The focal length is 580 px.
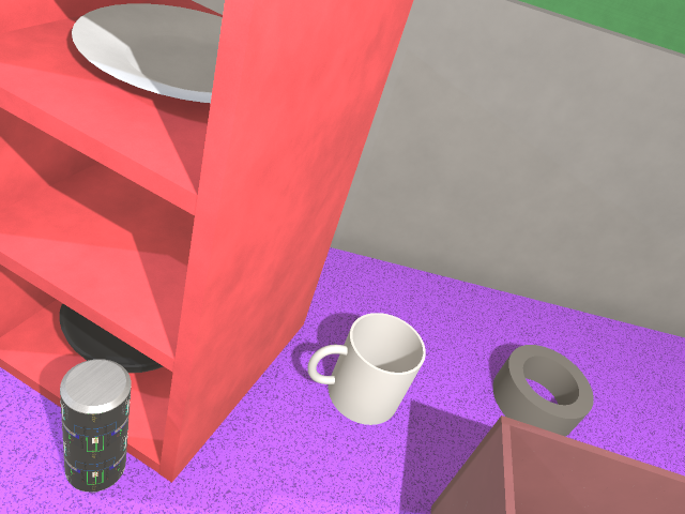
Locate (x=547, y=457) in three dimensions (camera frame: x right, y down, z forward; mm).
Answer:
(184, 180, 520)

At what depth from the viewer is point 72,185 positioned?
1.881 feet

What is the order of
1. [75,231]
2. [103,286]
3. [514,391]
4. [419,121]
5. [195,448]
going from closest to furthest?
1. [103,286]
2. [75,231]
3. [195,448]
4. [514,391]
5. [419,121]

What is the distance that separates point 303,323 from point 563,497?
1.184 ft

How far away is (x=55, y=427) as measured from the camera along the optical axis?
1.862 feet

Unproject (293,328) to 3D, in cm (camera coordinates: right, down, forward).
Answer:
(-6.0, 8.8, 71.5)

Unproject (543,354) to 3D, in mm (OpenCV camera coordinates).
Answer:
(267, 130, 770)

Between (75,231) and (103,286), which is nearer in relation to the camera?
(103,286)

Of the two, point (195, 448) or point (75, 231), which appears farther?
point (195, 448)

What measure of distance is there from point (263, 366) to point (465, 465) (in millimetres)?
249

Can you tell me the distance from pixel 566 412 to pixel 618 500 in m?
0.169

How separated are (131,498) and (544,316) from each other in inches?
25.60

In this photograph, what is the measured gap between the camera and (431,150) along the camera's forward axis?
2.656 feet

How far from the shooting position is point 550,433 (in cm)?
50.9

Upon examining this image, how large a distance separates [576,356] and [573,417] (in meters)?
0.182

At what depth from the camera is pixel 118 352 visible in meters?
0.628

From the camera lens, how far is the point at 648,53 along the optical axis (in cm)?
70.8

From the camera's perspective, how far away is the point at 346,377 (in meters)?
0.645

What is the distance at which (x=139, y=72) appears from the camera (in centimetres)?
44.0

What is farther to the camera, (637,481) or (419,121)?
(419,121)

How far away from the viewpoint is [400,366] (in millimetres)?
700

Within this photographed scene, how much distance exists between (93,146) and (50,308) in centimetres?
35.1

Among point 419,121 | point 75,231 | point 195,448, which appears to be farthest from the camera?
point 419,121
